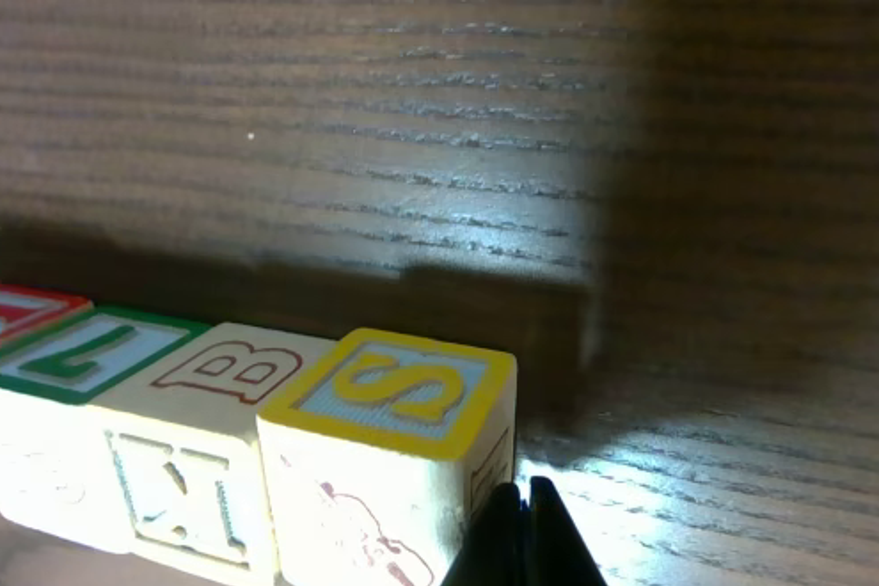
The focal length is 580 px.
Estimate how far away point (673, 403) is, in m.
0.093
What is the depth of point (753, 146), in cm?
7.5
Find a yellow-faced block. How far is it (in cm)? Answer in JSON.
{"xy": [389, 425], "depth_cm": 7.8}
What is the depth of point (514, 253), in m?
0.090
